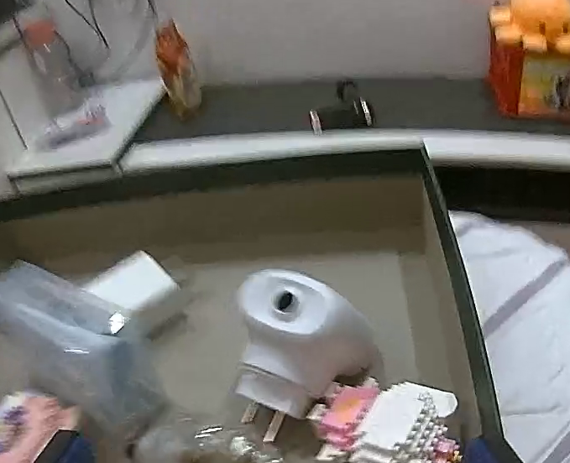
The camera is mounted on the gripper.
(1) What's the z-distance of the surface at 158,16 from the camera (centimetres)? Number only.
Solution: 120.3
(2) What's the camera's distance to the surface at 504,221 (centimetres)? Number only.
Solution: 97.0
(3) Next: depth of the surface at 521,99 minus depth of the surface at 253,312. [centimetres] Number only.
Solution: 78.3
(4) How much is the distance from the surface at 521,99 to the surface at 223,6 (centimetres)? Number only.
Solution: 71.2
